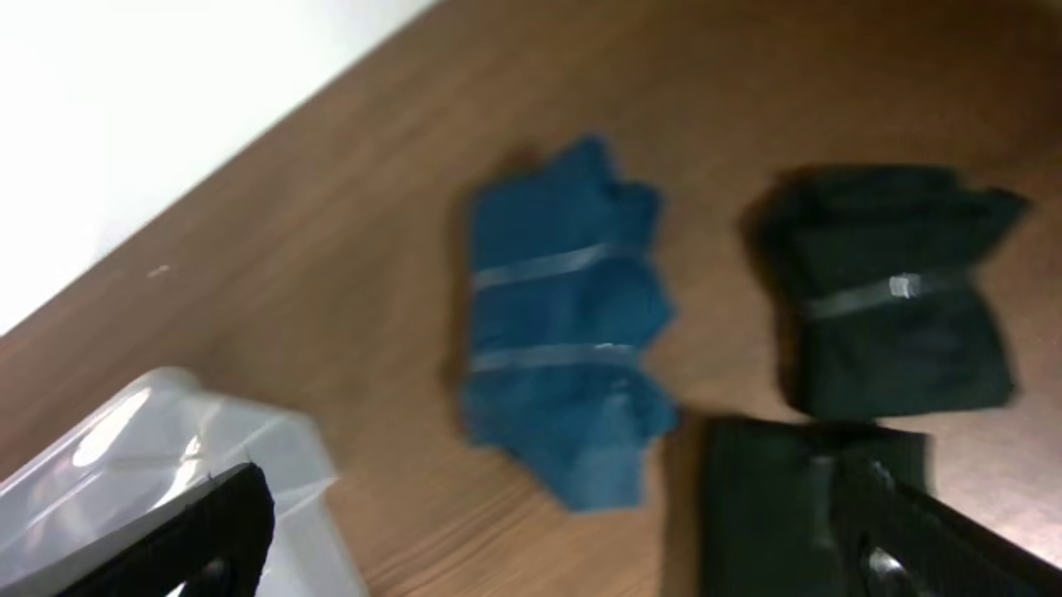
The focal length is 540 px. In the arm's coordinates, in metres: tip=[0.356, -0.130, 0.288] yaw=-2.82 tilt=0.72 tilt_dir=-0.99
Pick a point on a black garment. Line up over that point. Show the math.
Black garment: pixel (872, 224)
Spot straight below the gripper: (613, 456)
Offset right in the picture ≈ 0.173 m
Offset up in the picture ≈ 0.148 m
Picture right, in the arm's axes = (cos(yaw), sin(yaw)) = (cos(-2.82), sin(-2.82)) = (-0.949, -0.316)
Picture up, in the arm's axes = (-sin(yaw), cos(yaw)) = (0.316, -0.949)
Move = offset right × picture right + offset up × picture up = 0.173 × (-0.949, -0.316) + 0.148 × (0.316, -0.949) = (-0.117, -0.195) m
Goal = tip + move = (0.356, -0.130) + (-0.117, -0.195) = (0.239, -0.325) m
Length of the move = √((-0.117)² + (-0.195)²) = 0.227 m
Lined up already (within 0.02 m)? 0.227 ≥ 0.02, so no
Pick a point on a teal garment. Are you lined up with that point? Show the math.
Teal garment: pixel (566, 405)
Spot straight below the gripper: (613, 456)
Offset right in the picture ≈ -0.028 m
Offset up in the picture ≈ 0.030 m
Picture right, in the arm's axes = (cos(yaw), sin(yaw)) = (cos(-2.82), sin(-2.82)) = (-0.949, -0.316)
Picture up, in the arm's axes = (-sin(yaw), cos(yaw)) = (0.316, -0.949)
Move = offset right × picture right + offset up × picture up = -0.028 × (-0.949, -0.316) + 0.030 × (0.316, -0.949) = (0.036, -0.020) m
Goal = tip + move = (0.356, -0.130) + (0.036, -0.020) = (0.392, -0.150) m
Length of the move = √(0.036² + (-0.020)²) = 0.041 m
Lined up (within 0.02 m)? 0.041 ≥ 0.02, so no
